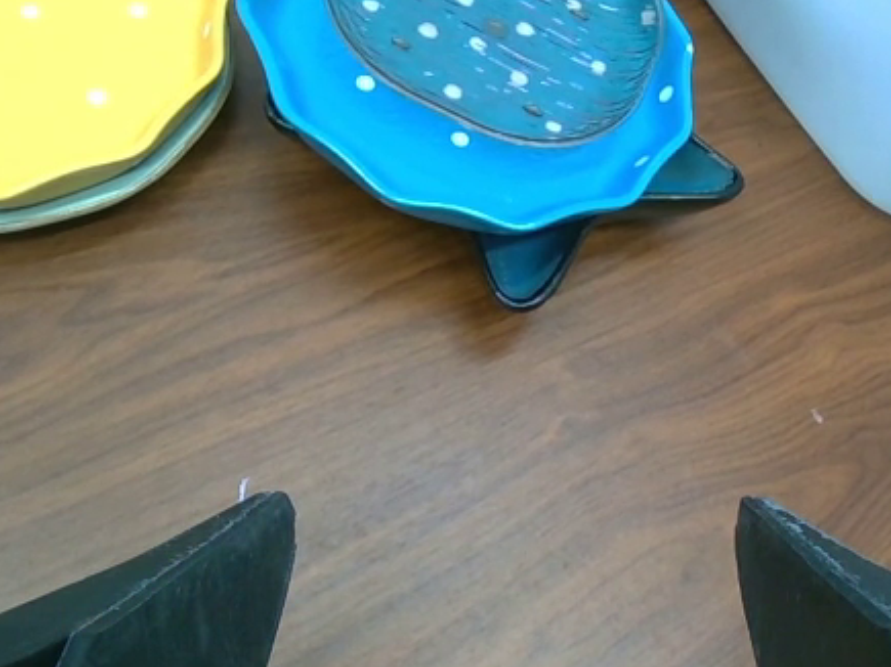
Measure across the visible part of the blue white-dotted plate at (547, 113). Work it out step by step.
True span ≈ 18.7 cm
Edges: (263, 59), (691, 59)
Apparent span = 691 − 263 = 428 px
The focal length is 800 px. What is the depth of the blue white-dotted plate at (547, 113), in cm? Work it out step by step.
Depth = focal length × true span / apparent span = 800 × 18.7 / 428 = 35.0 cm
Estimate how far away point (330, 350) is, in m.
0.338
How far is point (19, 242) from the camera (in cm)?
31.6
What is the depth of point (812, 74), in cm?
42.4
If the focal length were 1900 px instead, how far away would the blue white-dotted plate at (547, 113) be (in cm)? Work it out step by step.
Depth = focal length × true span / apparent span = 1900 × 18.7 / 428 = 83.0 cm
